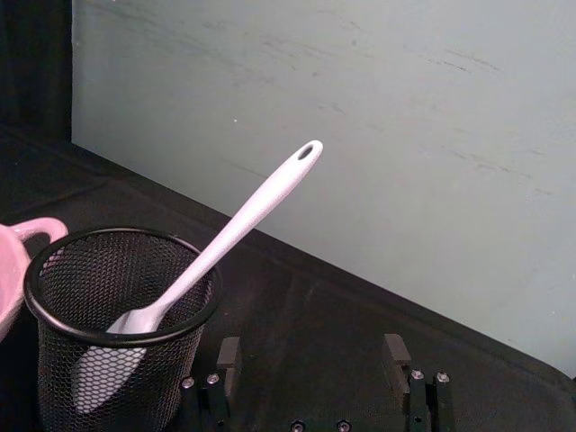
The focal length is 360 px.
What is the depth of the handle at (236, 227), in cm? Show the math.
Actual size ≈ 12.9 cm
Edges: (157, 307), (321, 143)
Size in pixels = sqrt((321 - 157)^2 + (307 - 143)^2) = 232 px
Depth = focal length * actual size / size in pixels = 360 * 12.9 / 232 = 20.0 cm
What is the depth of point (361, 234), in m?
0.74
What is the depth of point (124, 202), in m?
0.41
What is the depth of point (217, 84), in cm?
71.6
